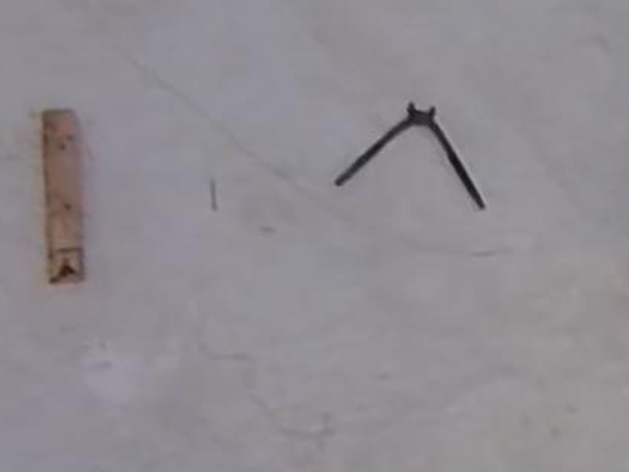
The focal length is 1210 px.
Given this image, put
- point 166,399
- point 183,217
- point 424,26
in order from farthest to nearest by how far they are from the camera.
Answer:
point 424,26 → point 183,217 → point 166,399

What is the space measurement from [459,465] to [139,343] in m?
0.48

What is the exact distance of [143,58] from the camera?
6.276ft

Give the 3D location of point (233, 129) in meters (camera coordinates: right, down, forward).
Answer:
(-0.127, -0.165, 1.906)

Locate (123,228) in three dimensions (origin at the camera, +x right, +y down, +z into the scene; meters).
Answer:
(-0.283, -0.011, 1.798)

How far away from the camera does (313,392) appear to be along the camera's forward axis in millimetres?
1664

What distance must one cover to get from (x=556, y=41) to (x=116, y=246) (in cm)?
82.2

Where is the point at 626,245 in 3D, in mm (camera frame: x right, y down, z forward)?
(478, 15, 1852)

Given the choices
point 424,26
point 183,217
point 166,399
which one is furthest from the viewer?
point 424,26

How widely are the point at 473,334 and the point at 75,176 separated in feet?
2.05

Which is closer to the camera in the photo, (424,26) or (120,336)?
(120,336)

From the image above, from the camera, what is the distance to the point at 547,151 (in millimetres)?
1962

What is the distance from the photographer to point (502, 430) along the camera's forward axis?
1.66 metres

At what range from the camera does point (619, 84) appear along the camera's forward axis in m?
2.03

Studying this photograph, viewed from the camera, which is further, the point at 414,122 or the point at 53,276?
the point at 414,122

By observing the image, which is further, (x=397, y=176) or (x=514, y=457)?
(x=397, y=176)

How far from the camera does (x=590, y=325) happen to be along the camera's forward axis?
69.27 inches

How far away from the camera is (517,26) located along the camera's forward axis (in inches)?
80.85

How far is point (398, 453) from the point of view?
1.64m

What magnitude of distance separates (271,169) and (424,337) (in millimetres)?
373

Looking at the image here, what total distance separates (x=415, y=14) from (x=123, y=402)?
0.84m

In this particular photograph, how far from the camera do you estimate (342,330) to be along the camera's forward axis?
173.5 cm

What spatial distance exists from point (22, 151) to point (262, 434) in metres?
0.56
